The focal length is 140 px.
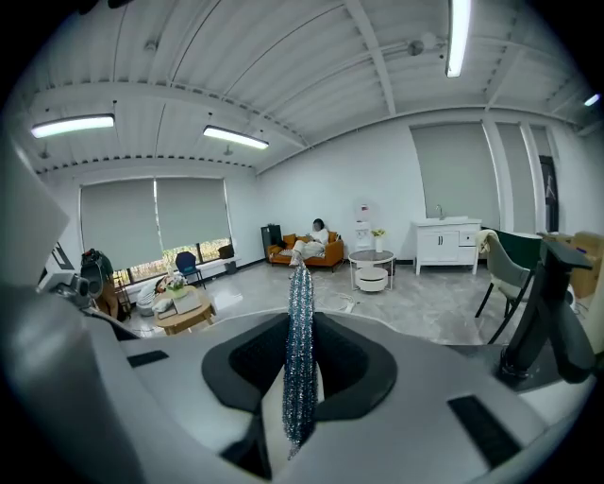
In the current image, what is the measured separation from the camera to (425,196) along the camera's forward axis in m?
1.875

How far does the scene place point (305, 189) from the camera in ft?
10.232

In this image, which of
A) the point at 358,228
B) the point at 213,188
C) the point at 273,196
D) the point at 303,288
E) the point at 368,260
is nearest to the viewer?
the point at 303,288

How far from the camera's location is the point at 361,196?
246.8cm

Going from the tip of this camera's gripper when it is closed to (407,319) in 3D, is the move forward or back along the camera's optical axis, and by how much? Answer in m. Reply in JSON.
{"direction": "forward", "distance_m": 0.909}

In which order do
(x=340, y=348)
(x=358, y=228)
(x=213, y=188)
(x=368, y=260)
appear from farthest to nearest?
(x=213, y=188) → (x=358, y=228) → (x=368, y=260) → (x=340, y=348)

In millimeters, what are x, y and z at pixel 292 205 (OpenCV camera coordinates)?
(-280, -880, 3399)

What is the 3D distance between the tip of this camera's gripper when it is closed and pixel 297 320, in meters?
0.014

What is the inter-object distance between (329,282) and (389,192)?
1.833 meters

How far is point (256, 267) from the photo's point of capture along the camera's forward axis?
3499mm

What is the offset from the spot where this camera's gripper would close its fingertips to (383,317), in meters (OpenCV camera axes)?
(0.756, 0.653, 1.035)

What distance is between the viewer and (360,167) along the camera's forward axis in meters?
2.381

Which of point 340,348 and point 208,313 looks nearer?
point 340,348

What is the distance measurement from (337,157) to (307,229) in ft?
5.505

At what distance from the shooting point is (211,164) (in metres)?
2.833

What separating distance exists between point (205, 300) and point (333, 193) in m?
2.707

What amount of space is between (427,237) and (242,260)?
154.99 inches

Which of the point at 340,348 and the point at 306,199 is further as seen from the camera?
the point at 306,199

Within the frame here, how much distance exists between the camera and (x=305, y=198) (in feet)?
10.366

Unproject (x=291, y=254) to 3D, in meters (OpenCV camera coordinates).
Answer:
(-0.256, 0.268, 2.913)

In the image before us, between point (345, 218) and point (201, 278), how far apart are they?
3.139 meters

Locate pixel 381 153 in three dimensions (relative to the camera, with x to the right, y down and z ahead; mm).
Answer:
(1388, -1565, 2108)

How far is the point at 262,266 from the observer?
3.563 meters

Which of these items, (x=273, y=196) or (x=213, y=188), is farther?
(x=273, y=196)

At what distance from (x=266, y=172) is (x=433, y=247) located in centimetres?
406.9

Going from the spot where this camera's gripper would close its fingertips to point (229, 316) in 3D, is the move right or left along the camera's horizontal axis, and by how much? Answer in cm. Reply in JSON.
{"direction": "left", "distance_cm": 88.9}

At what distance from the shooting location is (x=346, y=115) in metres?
2.026
